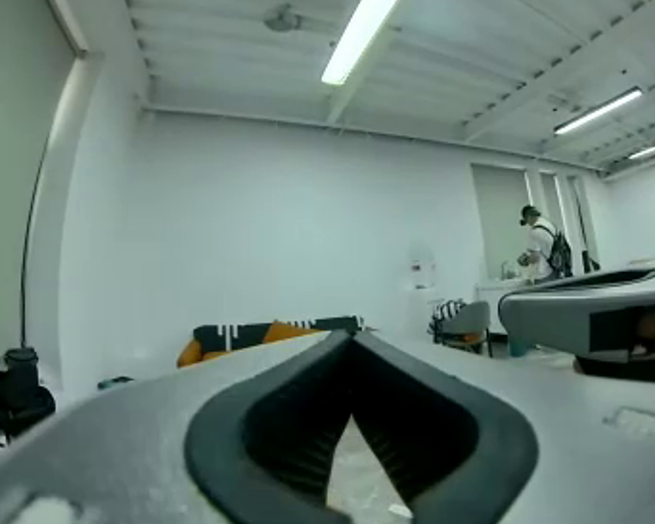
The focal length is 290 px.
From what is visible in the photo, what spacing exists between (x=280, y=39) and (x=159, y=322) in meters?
2.606

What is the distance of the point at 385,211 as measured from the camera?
10.295 ft

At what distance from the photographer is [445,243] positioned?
3361mm

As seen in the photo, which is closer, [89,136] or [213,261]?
[89,136]

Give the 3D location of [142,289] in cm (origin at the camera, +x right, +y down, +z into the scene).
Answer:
(-163.5, 30.8, 240.3)

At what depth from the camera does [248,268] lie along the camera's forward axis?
8.853 feet

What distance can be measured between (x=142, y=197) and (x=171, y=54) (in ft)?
4.320

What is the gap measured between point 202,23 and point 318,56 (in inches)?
38.53

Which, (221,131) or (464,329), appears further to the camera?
(221,131)

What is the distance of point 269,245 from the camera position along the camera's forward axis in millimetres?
2762

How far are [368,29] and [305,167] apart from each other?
66.01 inches

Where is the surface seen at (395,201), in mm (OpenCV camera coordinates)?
(777, -673, 3181)

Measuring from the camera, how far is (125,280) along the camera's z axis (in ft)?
7.712

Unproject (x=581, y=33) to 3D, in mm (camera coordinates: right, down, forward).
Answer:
(2172, -1785, 1409)

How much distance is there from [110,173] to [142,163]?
560 mm

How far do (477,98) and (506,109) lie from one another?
364 mm

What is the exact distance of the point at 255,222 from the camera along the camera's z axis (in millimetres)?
2728

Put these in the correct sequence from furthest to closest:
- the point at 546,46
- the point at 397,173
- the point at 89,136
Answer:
the point at 397,173, the point at 546,46, the point at 89,136

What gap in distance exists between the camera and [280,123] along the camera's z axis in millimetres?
2824

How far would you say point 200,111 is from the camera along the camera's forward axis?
7.992 feet

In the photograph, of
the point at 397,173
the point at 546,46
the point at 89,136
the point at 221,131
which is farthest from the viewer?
the point at 397,173

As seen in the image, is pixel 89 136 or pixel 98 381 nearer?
pixel 89 136

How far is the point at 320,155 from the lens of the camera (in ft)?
9.659
